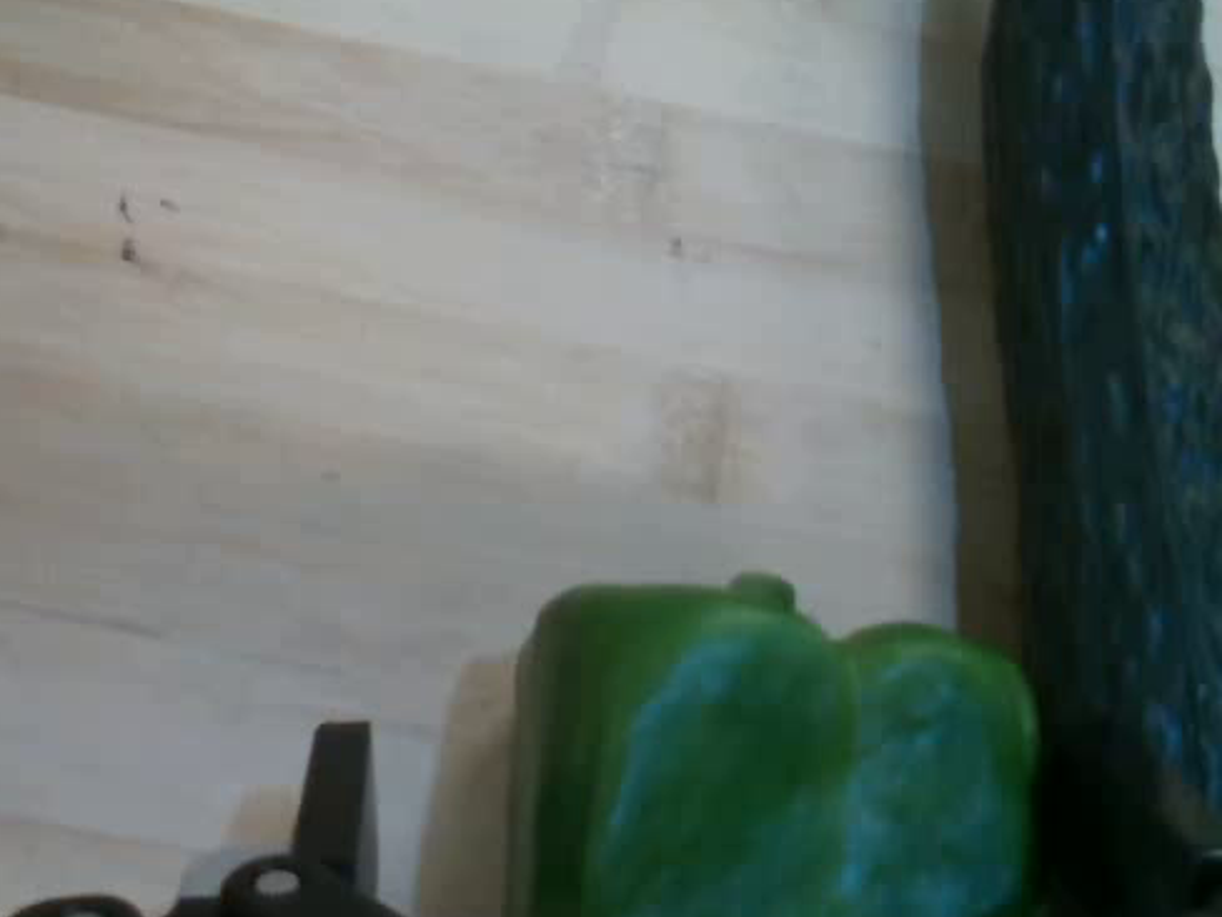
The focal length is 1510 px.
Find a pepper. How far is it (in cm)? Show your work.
Location: (767, 810)
Opposite edges: (512, 792), (1030, 792)
Size in pixels = 1030 - 512 = 518 px
Physical size: about 6.4 cm
Depth = focal length * physical size / size in pixels = 1510 * 6.4 / 518 = 18.7 cm
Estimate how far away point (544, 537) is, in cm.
24.8
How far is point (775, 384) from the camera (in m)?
0.258
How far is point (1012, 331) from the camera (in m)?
0.246
